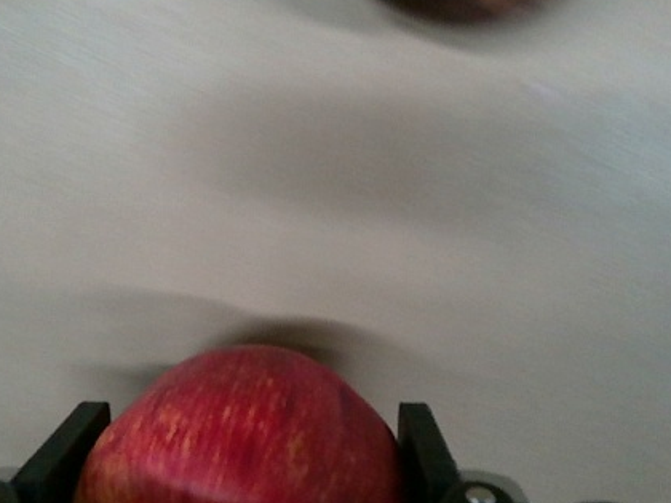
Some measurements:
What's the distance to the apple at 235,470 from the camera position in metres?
0.105 metres

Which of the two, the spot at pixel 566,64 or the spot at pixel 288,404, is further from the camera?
The spot at pixel 566,64

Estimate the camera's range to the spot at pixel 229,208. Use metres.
0.163 metres

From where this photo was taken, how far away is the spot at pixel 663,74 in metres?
0.159 metres

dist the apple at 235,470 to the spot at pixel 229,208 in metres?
0.077 metres

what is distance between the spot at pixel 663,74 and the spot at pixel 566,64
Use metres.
0.025 metres

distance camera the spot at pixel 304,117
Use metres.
0.158 metres

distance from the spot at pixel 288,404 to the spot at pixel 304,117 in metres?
0.076 metres

